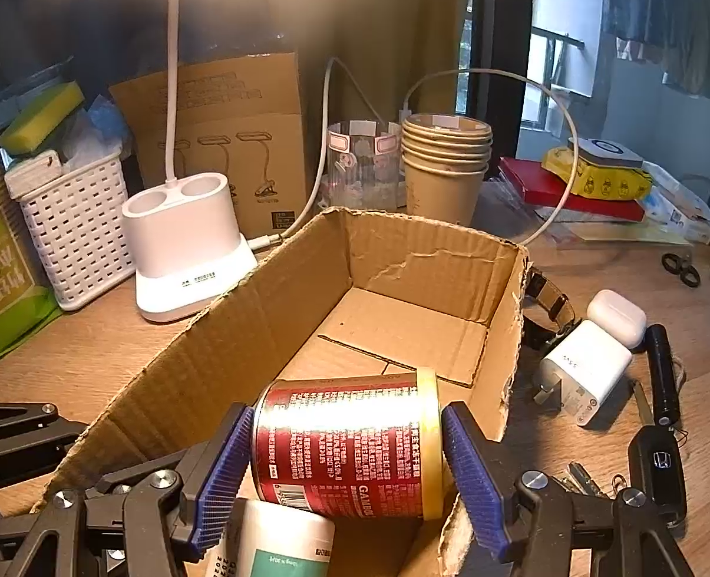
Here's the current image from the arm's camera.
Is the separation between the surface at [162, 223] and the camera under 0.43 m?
yes
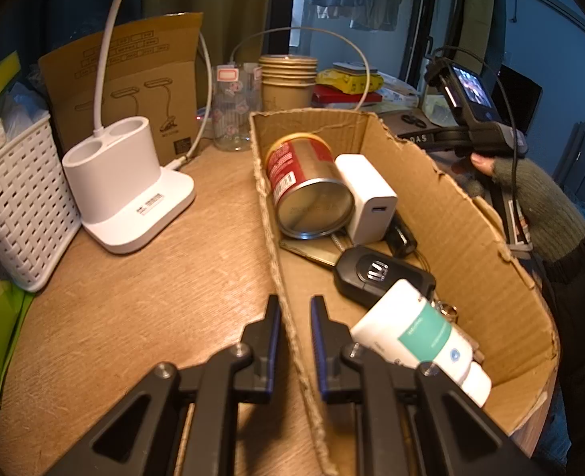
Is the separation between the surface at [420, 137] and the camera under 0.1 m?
no
